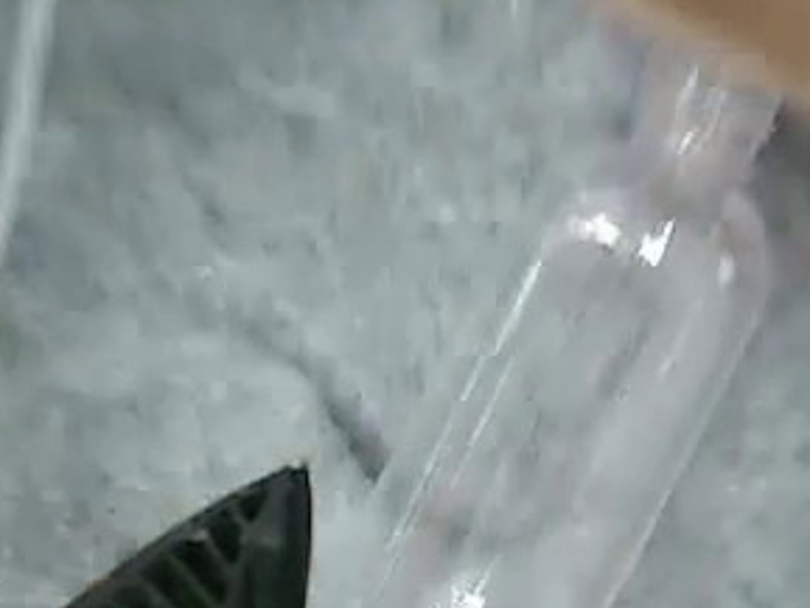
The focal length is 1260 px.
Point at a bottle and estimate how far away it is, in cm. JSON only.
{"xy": [522, 514], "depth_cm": 22.3}
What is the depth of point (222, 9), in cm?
21.4
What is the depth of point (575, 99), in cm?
21.3
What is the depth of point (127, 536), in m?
0.228
